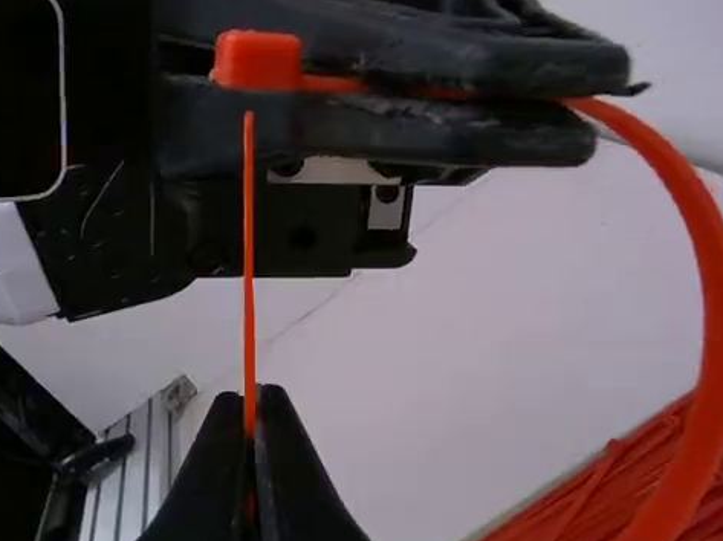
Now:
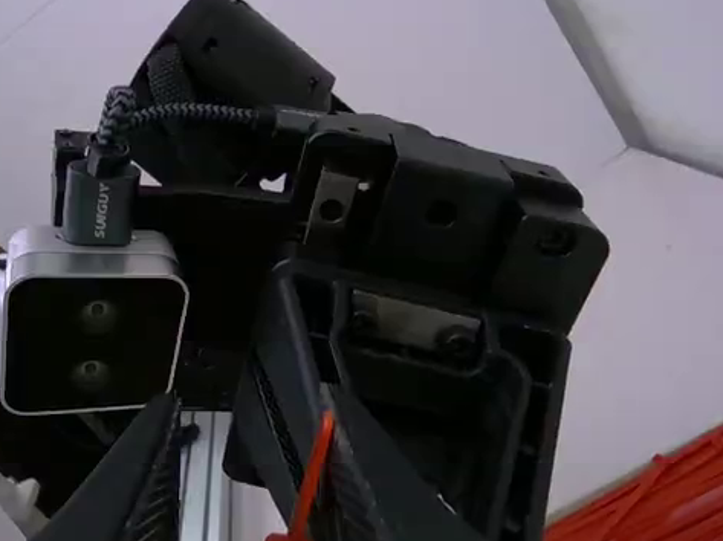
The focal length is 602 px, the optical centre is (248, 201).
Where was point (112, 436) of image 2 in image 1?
[49, 447]
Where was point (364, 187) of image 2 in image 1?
moved
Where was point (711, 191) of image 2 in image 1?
[642, 168]
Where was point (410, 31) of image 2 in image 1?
hidden
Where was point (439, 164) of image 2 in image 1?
moved
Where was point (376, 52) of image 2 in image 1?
hidden
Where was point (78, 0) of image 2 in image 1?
out of view
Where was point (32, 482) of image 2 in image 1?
out of view
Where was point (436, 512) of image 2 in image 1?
on the gripper
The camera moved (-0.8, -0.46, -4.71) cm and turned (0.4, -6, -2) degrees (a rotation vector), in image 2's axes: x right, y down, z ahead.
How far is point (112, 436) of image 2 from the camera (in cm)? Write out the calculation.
Same point in image 1: (49, 447)
Lens distortion: small
Corrected for the turn = (49, 447) rotated by (-0.4, 6, 2) degrees = (108, 439)
Shift in x = 108 - 112 = -4 px, too small to triangulate
Estimated depth: about 222.4 cm
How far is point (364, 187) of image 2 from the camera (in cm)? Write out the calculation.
Same point in image 1: it moved, so can't triangulate
Estimated depth: about 14.0 cm
